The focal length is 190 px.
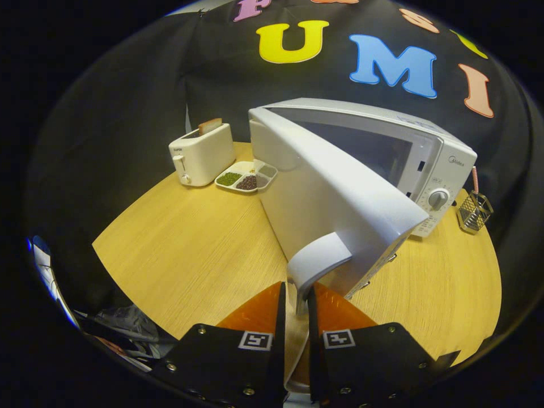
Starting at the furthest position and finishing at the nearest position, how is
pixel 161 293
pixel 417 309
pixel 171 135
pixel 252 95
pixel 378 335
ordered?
1. pixel 171 135
2. pixel 252 95
3. pixel 161 293
4. pixel 417 309
5. pixel 378 335

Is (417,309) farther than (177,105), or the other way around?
(177,105)

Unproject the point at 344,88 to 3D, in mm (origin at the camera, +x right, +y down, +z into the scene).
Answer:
(256, -523, 544)

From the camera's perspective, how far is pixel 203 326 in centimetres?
6.9

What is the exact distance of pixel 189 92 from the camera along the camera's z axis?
812 mm

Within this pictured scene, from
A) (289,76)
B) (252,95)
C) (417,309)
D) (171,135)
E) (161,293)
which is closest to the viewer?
(417,309)

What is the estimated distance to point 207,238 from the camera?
1.259ft

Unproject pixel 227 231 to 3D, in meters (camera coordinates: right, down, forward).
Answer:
(-0.098, 0.067, 0.394)

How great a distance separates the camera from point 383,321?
19.8cm

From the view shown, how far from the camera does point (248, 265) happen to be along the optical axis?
0.32m

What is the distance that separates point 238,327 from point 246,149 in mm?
780

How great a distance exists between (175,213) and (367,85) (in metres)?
0.82

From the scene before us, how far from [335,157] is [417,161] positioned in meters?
0.24

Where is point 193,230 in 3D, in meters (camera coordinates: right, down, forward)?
(-0.186, 0.070, 0.406)

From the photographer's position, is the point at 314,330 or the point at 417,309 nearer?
the point at 314,330

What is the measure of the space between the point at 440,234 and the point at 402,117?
332 millimetres

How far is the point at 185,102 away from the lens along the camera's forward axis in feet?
2.75

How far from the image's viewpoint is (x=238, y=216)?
0.43m

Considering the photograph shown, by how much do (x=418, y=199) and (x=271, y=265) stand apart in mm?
305

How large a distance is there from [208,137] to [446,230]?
2.409 feet

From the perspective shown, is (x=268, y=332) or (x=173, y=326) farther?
(x=173, y=326)

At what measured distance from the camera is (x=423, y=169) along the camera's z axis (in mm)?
245

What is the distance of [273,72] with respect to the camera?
2.003 feet
